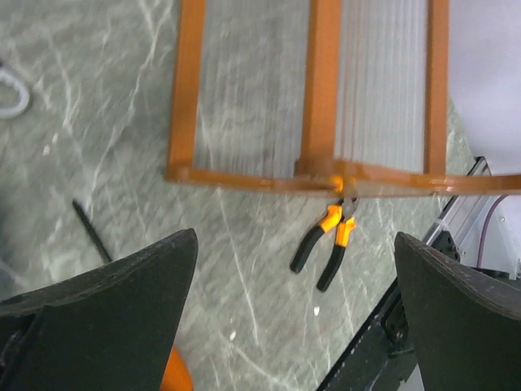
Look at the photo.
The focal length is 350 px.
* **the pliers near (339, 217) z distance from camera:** 41.8 centimeters
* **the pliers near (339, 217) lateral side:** Right
